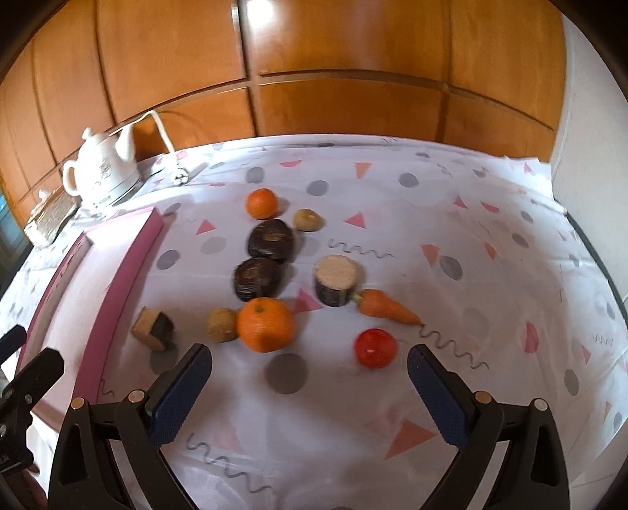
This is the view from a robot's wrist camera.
Question: Sweeping your eyes left to right across the picture, which one do you see second, the carrot or the big orange at pixel (x=265, y=321)?
Answer: The carrot.

Question: If the wrist camera rolled 180 degrees about its lens axis, on which side of the big orange at pixel (x=265, y=321) would the carrot appear, right or left?
Answer: Left.

